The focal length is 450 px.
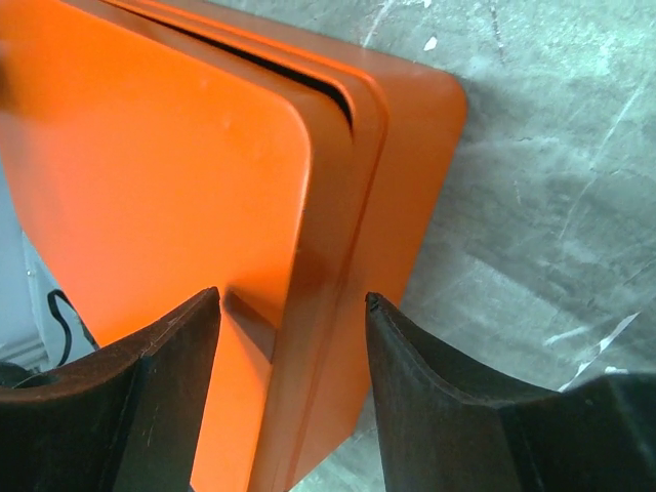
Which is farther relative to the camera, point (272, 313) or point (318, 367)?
point (318, 367)

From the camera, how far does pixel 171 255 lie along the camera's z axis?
16.2cm

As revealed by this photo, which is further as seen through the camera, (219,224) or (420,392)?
(219,224)

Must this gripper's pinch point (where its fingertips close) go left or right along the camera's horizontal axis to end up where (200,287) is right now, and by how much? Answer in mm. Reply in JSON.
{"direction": "left", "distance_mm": 31}

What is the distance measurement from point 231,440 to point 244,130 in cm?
11.4

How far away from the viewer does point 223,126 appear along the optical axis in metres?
0.120

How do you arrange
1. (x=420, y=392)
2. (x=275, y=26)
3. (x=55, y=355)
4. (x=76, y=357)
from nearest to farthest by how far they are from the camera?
1. (x=420, y=392)
2. (x=275, y=26)
3. (x=76, y=357)
4. (x=55, y=355)

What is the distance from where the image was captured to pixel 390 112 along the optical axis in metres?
0.120

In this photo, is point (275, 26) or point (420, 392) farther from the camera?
point (275, 26)

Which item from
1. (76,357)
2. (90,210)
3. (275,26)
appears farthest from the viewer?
(76,357)

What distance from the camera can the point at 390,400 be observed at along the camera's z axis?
10.1 centimetres

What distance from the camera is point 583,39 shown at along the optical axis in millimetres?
130

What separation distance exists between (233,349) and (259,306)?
0.085 feet

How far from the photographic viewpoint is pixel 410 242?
0.172 meters

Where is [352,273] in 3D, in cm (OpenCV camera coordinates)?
(0.7, 0.9, 14.3)

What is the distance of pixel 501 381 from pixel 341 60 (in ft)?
0.316

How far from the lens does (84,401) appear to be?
5.9 cm

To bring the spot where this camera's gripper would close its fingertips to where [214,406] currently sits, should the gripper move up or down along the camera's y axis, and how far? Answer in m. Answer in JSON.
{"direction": "down", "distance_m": 0.043}

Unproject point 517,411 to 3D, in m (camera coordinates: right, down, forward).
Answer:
(0.018, 0.016, 0.043)

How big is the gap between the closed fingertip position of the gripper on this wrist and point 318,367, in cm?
2.8

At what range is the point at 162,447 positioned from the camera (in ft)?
0.294

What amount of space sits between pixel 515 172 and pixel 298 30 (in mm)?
106

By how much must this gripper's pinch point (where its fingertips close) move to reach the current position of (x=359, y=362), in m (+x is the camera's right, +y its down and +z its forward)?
(0.026, 0.031, 0.041)

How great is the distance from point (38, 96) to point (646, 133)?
26.2 cm

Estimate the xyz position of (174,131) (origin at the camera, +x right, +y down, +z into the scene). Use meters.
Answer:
(-0.048, -0.036, 0.138)

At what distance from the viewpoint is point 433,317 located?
0.623 ft

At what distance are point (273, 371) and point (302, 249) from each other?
0.142 feet
